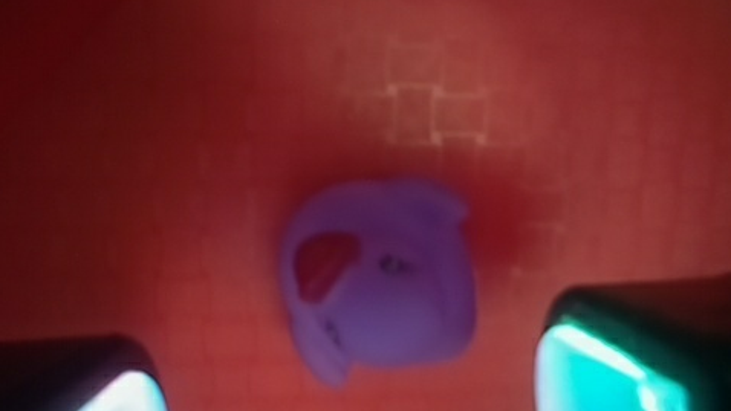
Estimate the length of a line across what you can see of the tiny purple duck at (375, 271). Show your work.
True size ≈ 2.9 cm
Opposite edges: (367, 182), (385, 366)
Apparent size = √((385 - 367)² + (366 - 182)²) = 185 px
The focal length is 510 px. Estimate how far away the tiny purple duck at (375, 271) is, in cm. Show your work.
Distance = focal length × true size / apparent size = 510 × 2.9 / 185 = 8.0 cm
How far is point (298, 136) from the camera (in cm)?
8.8
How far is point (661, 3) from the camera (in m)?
0.092
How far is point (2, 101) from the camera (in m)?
0.078
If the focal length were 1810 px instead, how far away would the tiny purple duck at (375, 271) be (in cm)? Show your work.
Distance = focal length × true size / apparent size = 1810 × 2.9 / 185 = 28.4 cm
